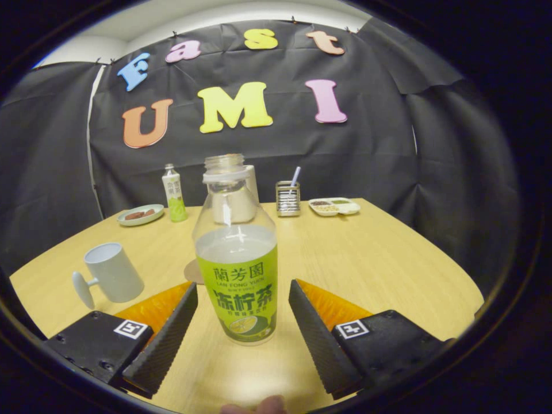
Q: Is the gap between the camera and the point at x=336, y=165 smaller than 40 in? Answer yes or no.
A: Yes
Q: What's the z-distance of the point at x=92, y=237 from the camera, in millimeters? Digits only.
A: 417
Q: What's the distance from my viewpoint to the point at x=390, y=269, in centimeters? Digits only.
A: 26.2
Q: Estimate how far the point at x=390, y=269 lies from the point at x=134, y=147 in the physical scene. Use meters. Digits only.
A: 1.094
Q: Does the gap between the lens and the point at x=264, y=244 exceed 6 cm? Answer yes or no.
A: Yes
